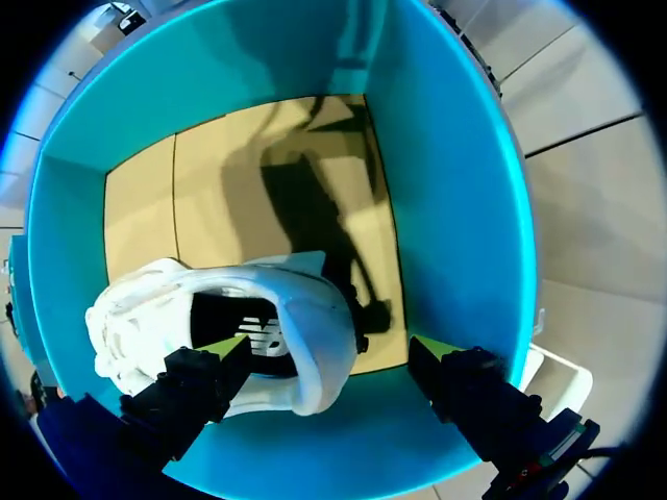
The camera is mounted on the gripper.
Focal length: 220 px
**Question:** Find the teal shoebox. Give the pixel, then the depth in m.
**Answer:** 465,208, 0.089 m

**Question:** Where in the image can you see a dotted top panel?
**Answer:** not in frame

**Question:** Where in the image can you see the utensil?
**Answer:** no utensil in view

